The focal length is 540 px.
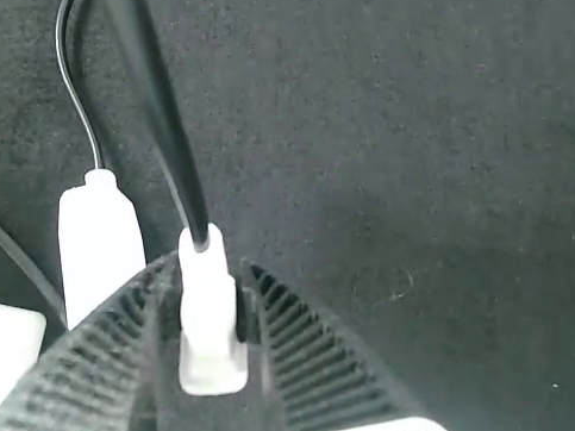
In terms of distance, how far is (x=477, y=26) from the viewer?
206 mm

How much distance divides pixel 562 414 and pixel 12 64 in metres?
0.231

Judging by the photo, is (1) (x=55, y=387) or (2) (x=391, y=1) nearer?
(1) (x=55, y=387)

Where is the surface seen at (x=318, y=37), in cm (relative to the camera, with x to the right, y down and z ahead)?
(1.2, -6.8, 20.5)

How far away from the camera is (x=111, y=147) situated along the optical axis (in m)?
0.197

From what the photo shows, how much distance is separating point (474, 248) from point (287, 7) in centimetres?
11.2

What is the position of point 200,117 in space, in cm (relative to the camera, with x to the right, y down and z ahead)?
(-3.2, -3.7, 19.9)

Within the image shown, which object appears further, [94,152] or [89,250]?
[94,152]

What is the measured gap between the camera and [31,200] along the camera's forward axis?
0.193 m

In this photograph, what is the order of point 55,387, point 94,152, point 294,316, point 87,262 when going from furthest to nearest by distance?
1. point 94,152
2. point 87,262
3. point 294,316
4. point 55,387

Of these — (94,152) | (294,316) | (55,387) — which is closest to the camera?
(55,387)

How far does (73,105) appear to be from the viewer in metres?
0.201

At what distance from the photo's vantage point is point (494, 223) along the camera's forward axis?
0.192m

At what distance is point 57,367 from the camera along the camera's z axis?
0.090 meters

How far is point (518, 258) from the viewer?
19.0 centimetres

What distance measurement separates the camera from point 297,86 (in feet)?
0.661

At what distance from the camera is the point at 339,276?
189 mm

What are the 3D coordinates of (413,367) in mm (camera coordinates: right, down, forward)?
(41, 50, 183)

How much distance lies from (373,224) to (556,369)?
74 mm

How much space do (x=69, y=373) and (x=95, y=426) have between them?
0.040 feet

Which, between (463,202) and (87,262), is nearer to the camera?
(87,262)

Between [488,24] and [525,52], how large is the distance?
0.056ft
